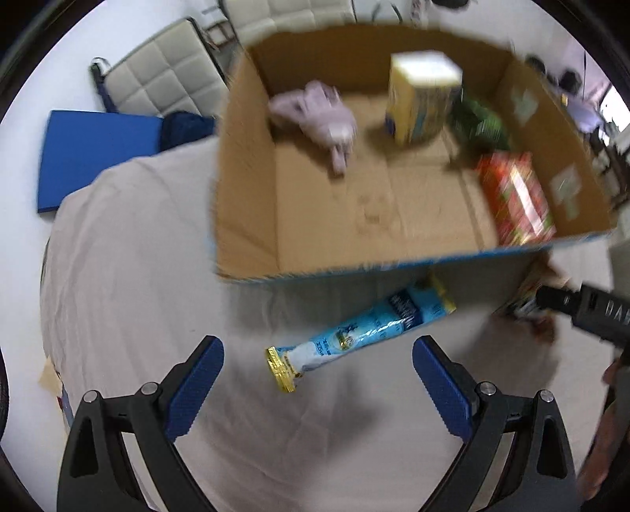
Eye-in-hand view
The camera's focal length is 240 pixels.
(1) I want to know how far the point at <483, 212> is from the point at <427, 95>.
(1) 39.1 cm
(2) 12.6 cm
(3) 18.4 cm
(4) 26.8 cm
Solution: 2
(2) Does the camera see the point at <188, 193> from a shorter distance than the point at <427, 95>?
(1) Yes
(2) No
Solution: 2
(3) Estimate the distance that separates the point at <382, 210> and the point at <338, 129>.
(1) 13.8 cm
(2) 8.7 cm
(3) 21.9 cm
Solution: 2
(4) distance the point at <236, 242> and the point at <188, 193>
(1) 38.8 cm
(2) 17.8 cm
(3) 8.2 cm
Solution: 2
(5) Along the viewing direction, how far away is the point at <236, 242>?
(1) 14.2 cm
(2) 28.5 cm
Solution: 1
